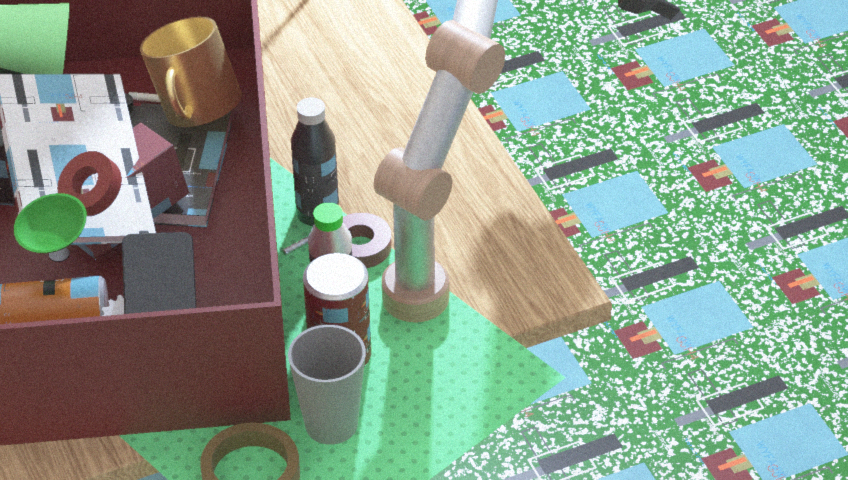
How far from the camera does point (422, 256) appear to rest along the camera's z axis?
7.642 feet

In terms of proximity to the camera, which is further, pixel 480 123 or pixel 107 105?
pixel 480 123

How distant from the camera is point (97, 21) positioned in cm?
265.0

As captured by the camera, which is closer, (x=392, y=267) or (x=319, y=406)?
(x=319, y=406)

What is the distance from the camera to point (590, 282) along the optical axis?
241.9cm

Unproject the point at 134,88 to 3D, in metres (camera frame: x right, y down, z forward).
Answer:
(-0.343, -0.180, 2.652)

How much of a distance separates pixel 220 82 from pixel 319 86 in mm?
165

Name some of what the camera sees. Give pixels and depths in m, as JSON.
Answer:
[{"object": "can", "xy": [338, 295], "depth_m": 2.242}, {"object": "mug", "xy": [191, 71], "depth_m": 2.505}]

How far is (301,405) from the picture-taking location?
223.5cm

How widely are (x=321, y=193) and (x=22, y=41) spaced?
377 millimetres

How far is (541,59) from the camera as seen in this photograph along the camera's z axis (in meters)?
3.667

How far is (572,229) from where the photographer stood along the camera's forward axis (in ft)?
11.102

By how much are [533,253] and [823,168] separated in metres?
1.144

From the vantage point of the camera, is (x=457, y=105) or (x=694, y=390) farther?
(x=694, y=390)

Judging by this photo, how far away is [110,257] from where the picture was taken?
8.043ft

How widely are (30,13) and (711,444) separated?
1150 mm

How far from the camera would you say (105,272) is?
243.5cm

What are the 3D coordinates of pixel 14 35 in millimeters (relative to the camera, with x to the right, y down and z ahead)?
(-456, -228, 2488)
